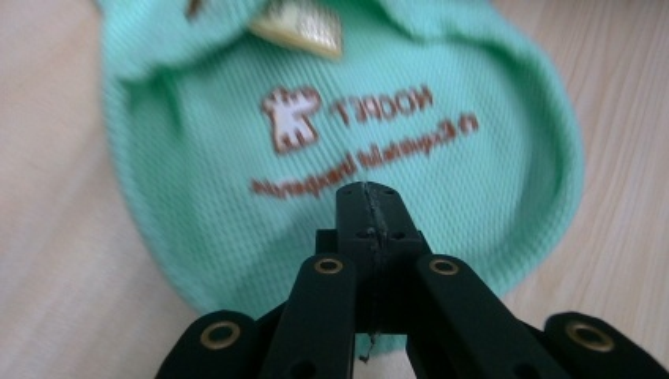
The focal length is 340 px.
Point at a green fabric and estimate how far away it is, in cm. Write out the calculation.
Pixel: (437, 63)
Opposite edges: (114, 158), (583, 158)
Apparent size = 583 − 114 = 469 px
True size ≈ 17.8 cm
Distance = focal length × true size ÷ apparent size = 340 × 17.8 ÷ 469 = 12.9 cm
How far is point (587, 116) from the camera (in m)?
0.149
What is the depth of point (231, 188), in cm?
11.5
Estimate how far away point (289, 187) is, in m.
0.119
